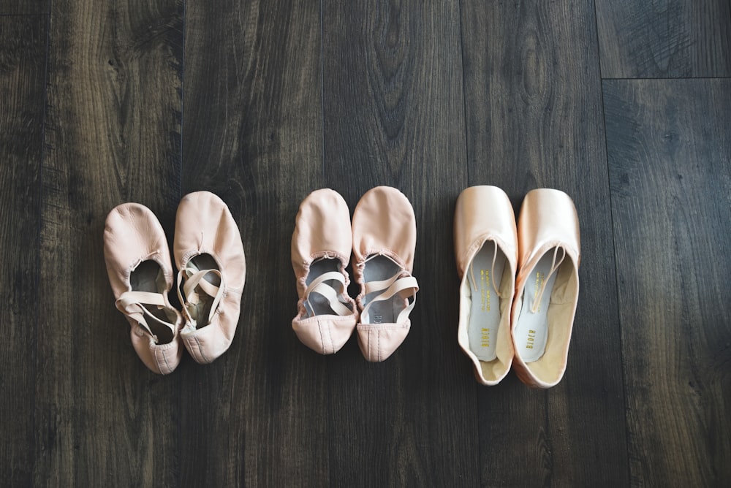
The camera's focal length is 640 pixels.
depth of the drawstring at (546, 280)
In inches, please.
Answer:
29
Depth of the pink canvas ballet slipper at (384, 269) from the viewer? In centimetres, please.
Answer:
75
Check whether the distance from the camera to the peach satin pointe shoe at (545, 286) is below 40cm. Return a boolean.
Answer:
False
